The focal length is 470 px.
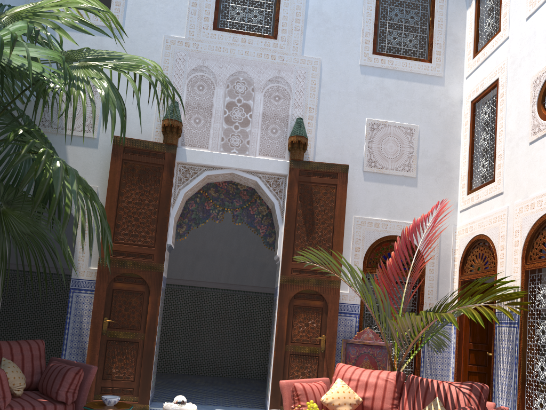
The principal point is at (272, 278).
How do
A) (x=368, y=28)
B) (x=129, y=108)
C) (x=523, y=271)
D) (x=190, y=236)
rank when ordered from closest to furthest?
1. (x=523, y=271)
2. (x=129, y=108)
3. (x=368, y=28)
4. (x=190, y=236)

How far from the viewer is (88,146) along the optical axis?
4377mm

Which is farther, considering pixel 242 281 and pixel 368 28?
pixel 242 281

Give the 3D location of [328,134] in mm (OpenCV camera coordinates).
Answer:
(557, -1444, 4668)

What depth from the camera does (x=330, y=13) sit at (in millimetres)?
4784

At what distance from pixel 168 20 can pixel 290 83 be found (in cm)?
134

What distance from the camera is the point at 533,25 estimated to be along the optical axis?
3.81m

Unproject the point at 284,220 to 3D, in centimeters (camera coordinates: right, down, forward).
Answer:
(11, -56, 447)

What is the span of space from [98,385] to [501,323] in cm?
347

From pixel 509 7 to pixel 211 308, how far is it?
5.12 meters

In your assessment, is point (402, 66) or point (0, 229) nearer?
point (0, 229)

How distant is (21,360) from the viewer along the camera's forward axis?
10.4 ft

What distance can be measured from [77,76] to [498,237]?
3.47 metres

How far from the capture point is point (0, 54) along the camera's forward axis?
2308 mm

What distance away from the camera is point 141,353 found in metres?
4.20

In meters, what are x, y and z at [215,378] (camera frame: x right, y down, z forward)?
(-0.84, 1.45, 6.82)

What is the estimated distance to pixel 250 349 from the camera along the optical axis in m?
7.13

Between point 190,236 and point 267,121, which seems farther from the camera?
point 190,236

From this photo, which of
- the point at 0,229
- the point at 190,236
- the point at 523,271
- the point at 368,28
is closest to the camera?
the point at 523,271

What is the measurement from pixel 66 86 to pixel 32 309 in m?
3.85

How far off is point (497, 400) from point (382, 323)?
114 centimetres

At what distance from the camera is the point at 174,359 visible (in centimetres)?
698

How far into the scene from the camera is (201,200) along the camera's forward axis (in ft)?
15.6
